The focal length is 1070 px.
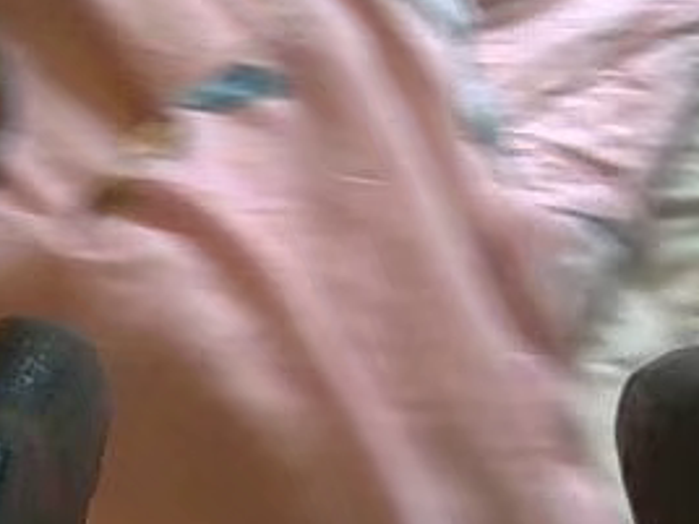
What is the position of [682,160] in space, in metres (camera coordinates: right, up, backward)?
(0.144, 0.044, -0.472)

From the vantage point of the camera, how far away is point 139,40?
394mm

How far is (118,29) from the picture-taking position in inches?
15.68

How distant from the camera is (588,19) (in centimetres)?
48.2

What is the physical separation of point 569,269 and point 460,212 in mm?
64

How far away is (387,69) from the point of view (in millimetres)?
330

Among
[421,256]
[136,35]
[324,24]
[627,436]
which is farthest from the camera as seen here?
[136,35]

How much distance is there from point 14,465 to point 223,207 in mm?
202

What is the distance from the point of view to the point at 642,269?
16.61 inches

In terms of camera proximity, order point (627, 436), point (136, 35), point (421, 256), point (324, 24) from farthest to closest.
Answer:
point (136, 35)
point (324, 24)
point (421, 256)
point (627, 436)

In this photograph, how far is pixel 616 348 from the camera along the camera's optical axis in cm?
38.5

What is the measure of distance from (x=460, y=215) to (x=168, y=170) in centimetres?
8.2

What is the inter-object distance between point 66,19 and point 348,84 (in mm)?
143

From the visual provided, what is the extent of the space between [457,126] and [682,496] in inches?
9.47

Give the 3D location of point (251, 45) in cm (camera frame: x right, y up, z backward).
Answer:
(-3.5, 7.4, -36.5)

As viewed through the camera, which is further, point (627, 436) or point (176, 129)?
point (176, 129)

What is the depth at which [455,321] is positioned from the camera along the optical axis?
26.9 cm

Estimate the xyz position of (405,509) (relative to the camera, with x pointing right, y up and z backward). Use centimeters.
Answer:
(1.2, -5.5, -23.1)

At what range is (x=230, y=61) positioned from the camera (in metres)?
0.366

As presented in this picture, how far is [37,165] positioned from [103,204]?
95 mm

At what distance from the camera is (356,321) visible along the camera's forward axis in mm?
259

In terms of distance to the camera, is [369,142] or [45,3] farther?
[45,3]

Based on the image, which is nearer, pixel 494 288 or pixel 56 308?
pixel 56 308
